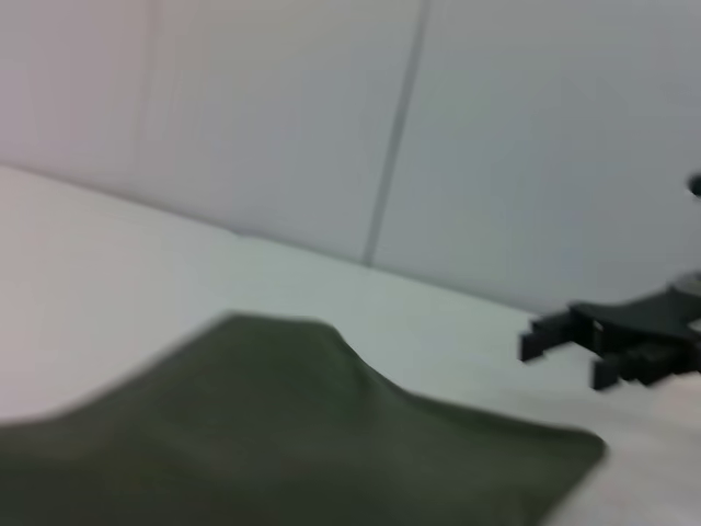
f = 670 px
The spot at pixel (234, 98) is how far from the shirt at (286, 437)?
60.7 cm.

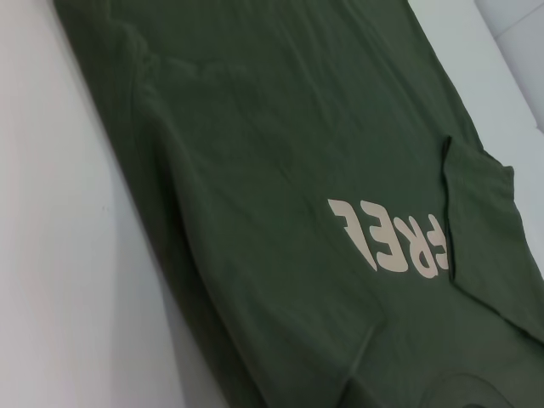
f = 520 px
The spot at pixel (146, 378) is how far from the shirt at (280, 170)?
15.6 cm.

